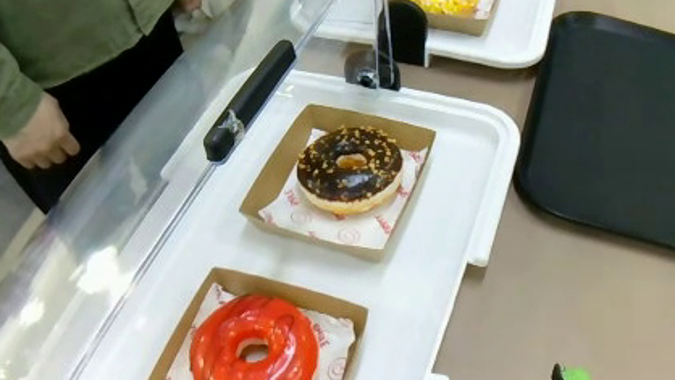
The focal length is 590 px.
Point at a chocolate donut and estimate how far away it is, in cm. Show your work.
Location: (351, 168)
Edge pixels: (297, 170), (401, 170)
Size in the image = 401 − 297 = 104 px
True size ≈ 9.0 cm
Depth = focal length × true size / size in the image = 590 × 9.0 / 104 = 51.1 cm
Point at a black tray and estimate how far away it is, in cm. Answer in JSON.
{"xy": [641, 147], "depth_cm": 54.2}
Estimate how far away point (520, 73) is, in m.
0.621
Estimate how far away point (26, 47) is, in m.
0.630
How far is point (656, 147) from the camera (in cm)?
54.0
